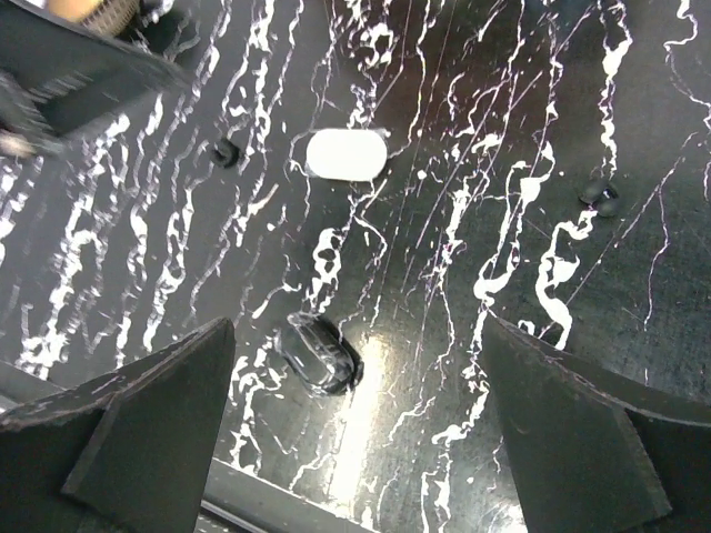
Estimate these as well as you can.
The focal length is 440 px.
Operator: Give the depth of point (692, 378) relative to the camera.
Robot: 247 millimeters
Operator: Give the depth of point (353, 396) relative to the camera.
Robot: 318 millimeters
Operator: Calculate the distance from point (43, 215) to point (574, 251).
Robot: 551 millimeters
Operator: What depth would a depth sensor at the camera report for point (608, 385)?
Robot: 85 millimeters
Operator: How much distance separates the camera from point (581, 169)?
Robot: 295 millimeters
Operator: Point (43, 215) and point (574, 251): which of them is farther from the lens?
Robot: point (43, 215)
